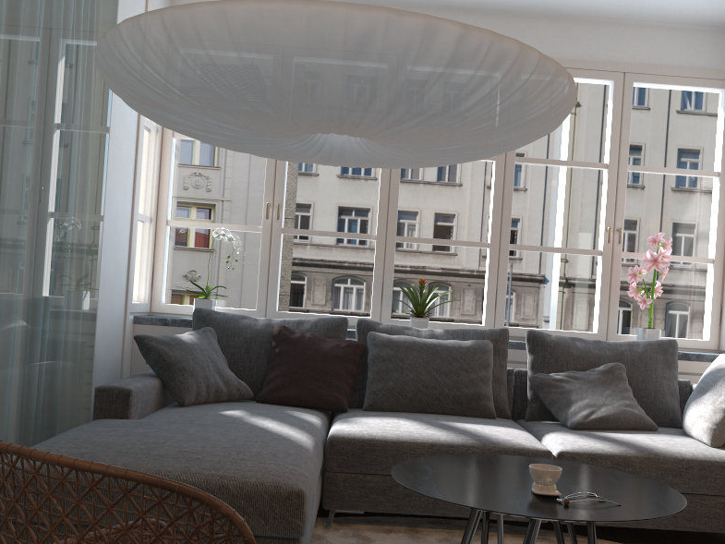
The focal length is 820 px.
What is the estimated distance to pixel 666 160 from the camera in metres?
52.1

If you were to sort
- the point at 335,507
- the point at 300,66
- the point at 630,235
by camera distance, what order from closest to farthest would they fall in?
the point at 300,66, the point at 335,507, the point at 630,235

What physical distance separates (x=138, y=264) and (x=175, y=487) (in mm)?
31987

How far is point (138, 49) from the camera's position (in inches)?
83.6

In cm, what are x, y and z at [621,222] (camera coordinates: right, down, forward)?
(157, -30, 493)

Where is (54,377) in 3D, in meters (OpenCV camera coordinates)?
(-1.30, 0.44, 3.46)

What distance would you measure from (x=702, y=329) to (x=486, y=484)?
52287mm

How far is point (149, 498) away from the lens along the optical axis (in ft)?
3.62

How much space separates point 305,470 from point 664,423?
2.32 meters

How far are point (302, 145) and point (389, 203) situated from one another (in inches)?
89.7

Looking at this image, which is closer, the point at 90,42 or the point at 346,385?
the point at 90,42

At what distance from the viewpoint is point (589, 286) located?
53279mm

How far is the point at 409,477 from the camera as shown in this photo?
2326 millimetres

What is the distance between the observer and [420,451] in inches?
132

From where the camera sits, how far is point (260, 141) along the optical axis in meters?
2.60

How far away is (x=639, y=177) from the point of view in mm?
52688

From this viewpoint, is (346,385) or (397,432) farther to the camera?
(346,385)

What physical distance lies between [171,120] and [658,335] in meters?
3.27

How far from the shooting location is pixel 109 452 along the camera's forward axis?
261cm

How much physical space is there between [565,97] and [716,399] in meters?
2.01

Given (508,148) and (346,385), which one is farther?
(346,385)

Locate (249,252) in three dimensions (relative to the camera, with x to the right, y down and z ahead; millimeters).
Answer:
(-8460, -1440, 61845)

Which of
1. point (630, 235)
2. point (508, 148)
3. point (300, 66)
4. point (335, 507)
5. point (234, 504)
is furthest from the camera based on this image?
point (630, 235)
